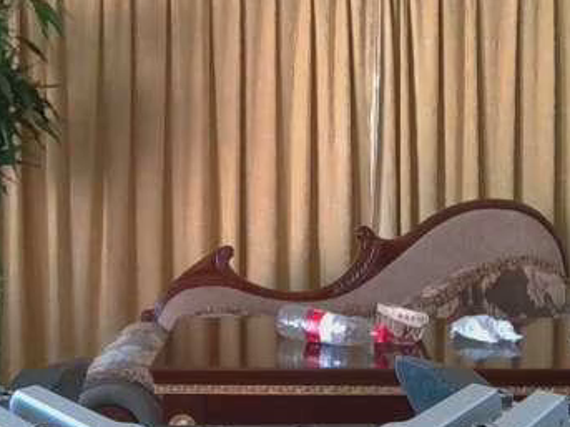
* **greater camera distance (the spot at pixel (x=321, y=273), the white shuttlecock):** No white shuttlecock in view
* **sensor-to-tissue distance (metres):** 1.23
* **the spot at pixel (x=45, y=170) distance to camera (metres):** 3.08
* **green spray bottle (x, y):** Can't see any green spray bottle
* **the spot at pixel (x=47, y=313) depth value (metres):** 3.07
